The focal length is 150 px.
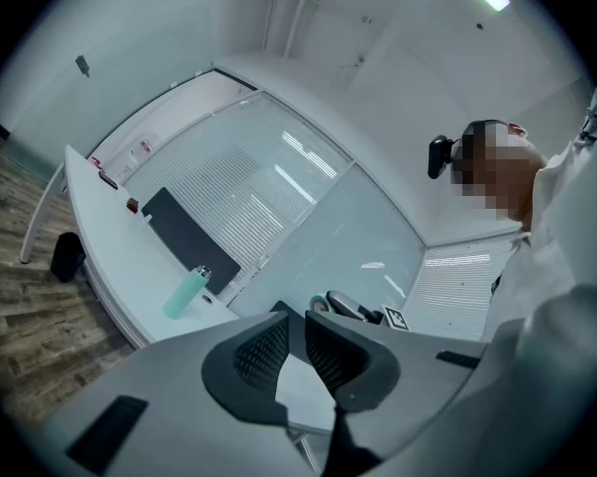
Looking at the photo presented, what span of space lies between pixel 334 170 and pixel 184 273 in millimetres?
1366

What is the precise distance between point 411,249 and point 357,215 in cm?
74.9

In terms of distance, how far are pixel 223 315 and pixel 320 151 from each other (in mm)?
1455

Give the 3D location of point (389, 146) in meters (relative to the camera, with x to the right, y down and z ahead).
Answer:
(1.123, -1.132, 1.517)

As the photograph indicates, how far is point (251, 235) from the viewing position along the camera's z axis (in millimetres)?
968

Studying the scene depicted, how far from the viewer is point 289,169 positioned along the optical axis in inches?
44.46

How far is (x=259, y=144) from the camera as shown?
3.612ft

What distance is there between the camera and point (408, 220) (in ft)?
4.52

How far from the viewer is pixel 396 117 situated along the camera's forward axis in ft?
5.09

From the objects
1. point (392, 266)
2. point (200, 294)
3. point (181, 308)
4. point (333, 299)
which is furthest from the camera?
point (392, 266)

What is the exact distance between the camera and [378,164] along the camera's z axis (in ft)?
4.61

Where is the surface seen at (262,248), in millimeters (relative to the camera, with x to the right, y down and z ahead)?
(-236, 69, 972)

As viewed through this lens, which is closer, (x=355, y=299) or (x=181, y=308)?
(x=181, y=308)

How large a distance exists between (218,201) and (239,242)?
33.0cm

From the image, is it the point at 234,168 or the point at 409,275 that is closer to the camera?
the point at 234,168

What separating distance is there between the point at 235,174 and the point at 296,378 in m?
1.33

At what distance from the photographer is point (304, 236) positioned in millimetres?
1059

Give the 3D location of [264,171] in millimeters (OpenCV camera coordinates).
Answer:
(-256, -511, 1072)

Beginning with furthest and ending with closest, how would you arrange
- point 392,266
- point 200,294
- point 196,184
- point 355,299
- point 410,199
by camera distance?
1. point 410,199
2. point 392,266
3. point 355,299
4. point 196,184
5. point 200,294

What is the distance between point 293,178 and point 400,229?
1148 mm

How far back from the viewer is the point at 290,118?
1.24 m

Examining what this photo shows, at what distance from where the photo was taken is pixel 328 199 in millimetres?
1166

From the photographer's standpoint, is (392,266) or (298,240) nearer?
(298,240)
